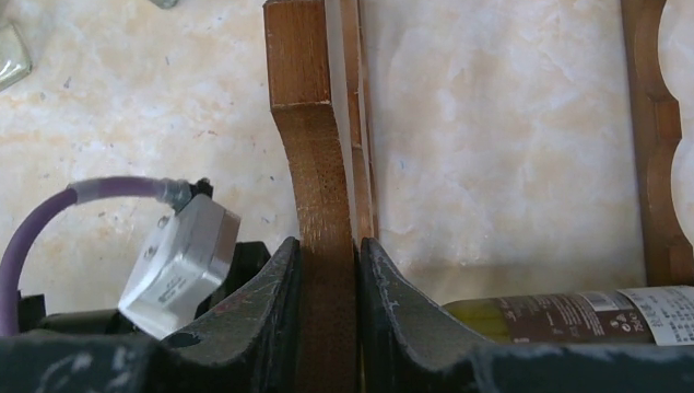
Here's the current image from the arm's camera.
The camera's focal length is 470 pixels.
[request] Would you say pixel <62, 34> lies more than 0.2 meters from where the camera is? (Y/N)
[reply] Y
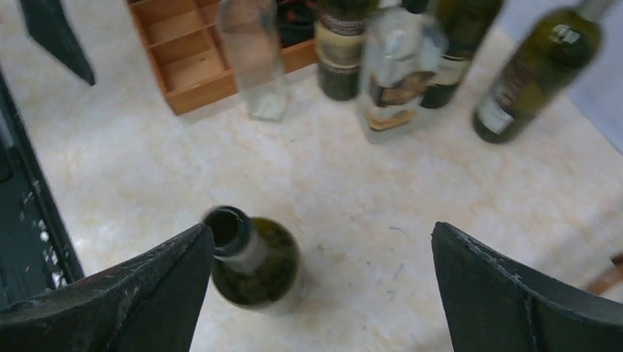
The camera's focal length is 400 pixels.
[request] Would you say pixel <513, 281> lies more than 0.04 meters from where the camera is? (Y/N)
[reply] Y
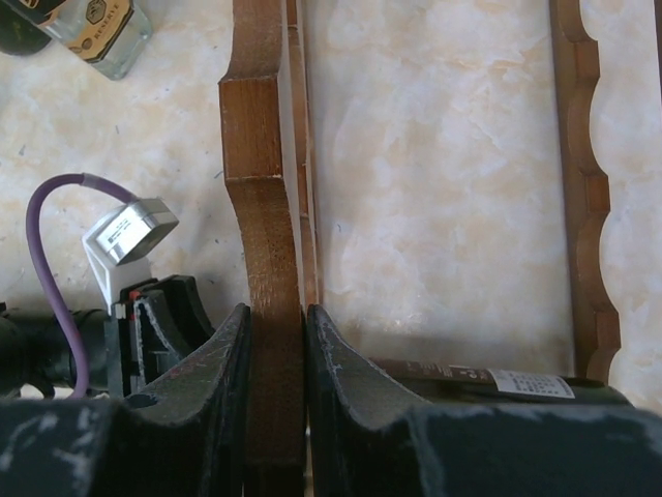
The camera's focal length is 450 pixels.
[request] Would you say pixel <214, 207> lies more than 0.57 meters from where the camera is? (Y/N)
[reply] N
